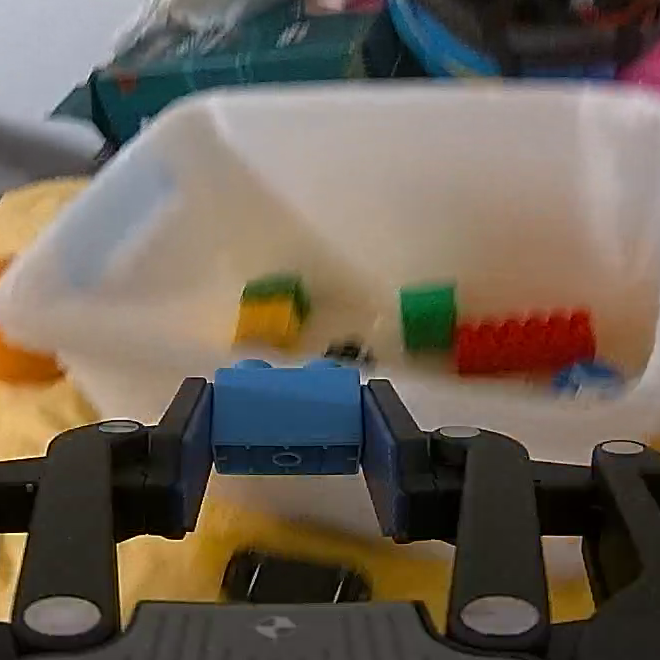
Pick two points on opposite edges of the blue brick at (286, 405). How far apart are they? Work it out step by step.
Real size: about 2.0 cm
Edges: (286, 368), (286, 475)
Apparent size = 475 - 368 = 107 px
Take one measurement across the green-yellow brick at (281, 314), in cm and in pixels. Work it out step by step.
Real size: about 4.4 cm
Edges: (238, 306), (307, 319)
Apparent size = sqrt((307 - 238)^2 + (319 - 306)^2) = 70 px
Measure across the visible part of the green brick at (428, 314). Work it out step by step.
Real size: about 4.0 cm
Edges: (428, 284), (428, 356)
Apparent size = 356 - 284 = 72 px
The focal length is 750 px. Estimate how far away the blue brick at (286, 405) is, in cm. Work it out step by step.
Distance = focal length * real size / apparent size = 750 * 2.0 / 107 = 14.0 cm
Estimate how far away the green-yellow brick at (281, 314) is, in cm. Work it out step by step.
Distance = focal length * real size / apparent size = 750 * 4.4 / 70 = 47.1 cm
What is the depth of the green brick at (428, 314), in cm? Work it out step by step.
Distance = focal length * real size / apparent size = 750 * 4.0 / 72 = 41.7 cm
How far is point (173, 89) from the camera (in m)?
0.641
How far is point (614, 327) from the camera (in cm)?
35.8
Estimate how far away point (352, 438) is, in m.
0.126
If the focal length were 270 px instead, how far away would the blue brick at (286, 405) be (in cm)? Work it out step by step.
Distance = focal length * real size / apparent size = 270 * 2.0 / 107 = 5.0 cm
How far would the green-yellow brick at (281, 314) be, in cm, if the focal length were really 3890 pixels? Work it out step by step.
Distance = focal length * real size / apparent size = 3890 * 4.4 / 70 = 244.5 cm
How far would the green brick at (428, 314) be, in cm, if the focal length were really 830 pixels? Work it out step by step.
Distance = focal length * real size / apparent size = 830 * 4.0 / 72 = 46.1 cm
